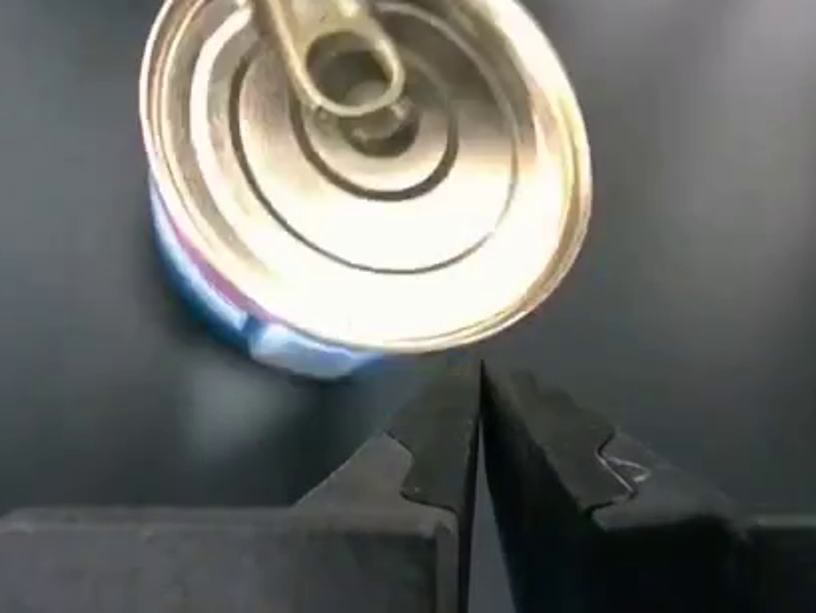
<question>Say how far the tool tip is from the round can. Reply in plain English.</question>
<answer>It measures 1.9 in.</answer>
